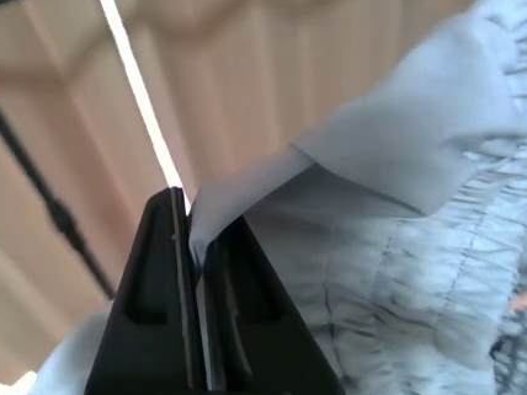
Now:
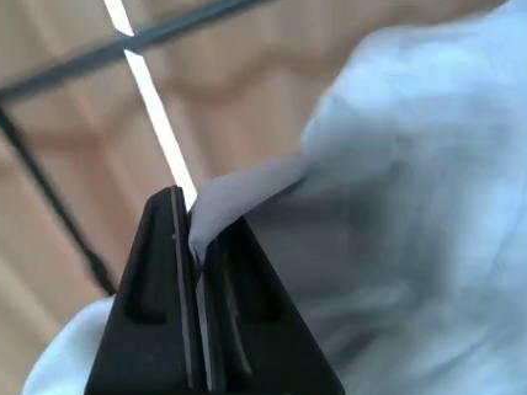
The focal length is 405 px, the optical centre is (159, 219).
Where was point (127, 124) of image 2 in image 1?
[91, 60]
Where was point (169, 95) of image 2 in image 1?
[136, 27]
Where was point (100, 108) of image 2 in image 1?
[63, 42]
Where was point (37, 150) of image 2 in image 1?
out of view
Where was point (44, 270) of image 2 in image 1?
[7, 217]
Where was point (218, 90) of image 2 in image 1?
[190, 26]
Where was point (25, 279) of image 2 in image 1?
out of view
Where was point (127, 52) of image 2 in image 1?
out of view
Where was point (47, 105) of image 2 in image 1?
[3, 35]
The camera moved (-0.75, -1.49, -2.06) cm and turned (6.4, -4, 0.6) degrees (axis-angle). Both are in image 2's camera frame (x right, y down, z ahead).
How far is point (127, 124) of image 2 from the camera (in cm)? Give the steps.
Same point in image 1: (91, 60)
Lens distortion: small
With the camera's turn undone = (91, 60) rotated by (-6.4, 4, -0.6) degrees = (120, 112)
Shift in y = 112 - 124 = -12 px
Pixels from centre = 112 - 219 = -107 px
Depth = (focal length * move down - pixels from centre * move ahead) / shift = (405 * (-1.49) - (-107) * (-2.06)) / (-12) = (-603.45 - 220.42) / (-12) = -823.87 / (-12) = 68.7 cm
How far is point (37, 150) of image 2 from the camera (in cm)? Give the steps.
Same point in image 1: out of view, so can't triangulate
Depth ~ 67.9 cm
